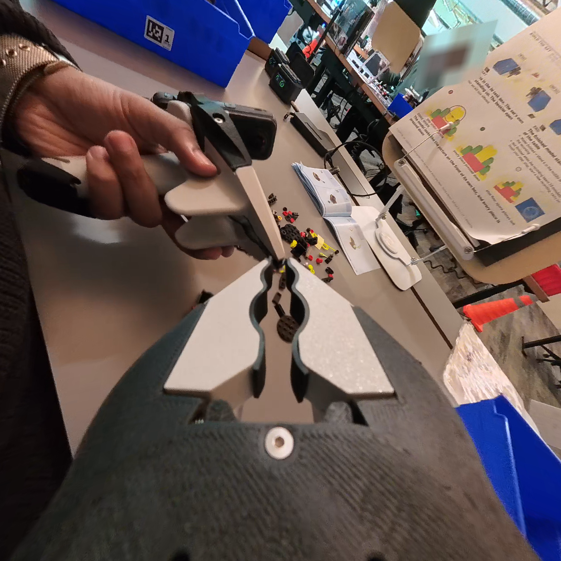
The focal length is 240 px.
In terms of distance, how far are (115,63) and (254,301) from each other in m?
0.454

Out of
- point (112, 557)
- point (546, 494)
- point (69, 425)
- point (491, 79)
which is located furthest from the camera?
point (491, 79)

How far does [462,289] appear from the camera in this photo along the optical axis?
304.8 cm

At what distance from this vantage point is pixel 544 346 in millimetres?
3685

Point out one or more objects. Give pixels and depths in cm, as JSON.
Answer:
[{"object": "open instruction booklet", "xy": [330, 197], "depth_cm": 48.4}, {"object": "black round plate", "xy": [287, 327], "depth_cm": 27.9}]

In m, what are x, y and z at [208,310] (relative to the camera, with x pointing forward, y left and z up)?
(0.092, 0.028, -0.012)

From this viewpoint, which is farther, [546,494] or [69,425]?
[546,494]

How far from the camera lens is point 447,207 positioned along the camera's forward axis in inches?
15.78

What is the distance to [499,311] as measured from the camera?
98.86 inches

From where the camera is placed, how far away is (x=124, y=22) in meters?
0.357

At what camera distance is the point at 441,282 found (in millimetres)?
2770

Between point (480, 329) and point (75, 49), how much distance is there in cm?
349.5

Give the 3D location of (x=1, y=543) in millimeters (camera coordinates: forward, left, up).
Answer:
(126, 149, -140)

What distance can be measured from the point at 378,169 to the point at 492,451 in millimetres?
3257

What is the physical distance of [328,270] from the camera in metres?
0.379

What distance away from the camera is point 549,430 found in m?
1.781

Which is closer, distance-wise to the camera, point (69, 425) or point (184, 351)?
point (184, 351)

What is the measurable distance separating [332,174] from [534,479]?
1.986 ft
